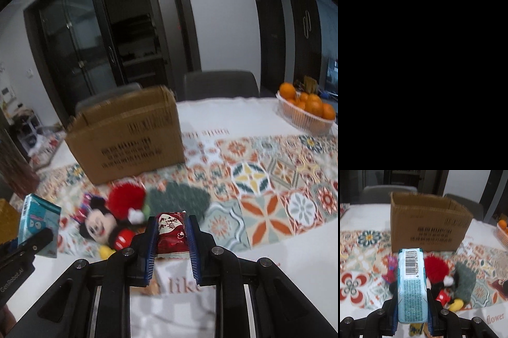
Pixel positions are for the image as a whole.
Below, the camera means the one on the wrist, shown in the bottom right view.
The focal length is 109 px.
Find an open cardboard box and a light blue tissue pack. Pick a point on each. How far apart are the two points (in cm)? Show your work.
Open cardboard box: pixel (427, 223), depth: about 26.7 cm
Light blue tissue pack: pixel (412, 283), depth: about 9.4 cm
Offset in the image plane: about 12.9 cm
Depth offset = 26.7 - 9.4 = 17.3 cm
Total distance = sqrt(offset in the image plane^2 + depth offset^2) = sqrt(12.9^2 + 17.3^2) = 21.6 cm
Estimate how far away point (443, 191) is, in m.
1.178
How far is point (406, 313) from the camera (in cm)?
8.3
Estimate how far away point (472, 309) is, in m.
0.251
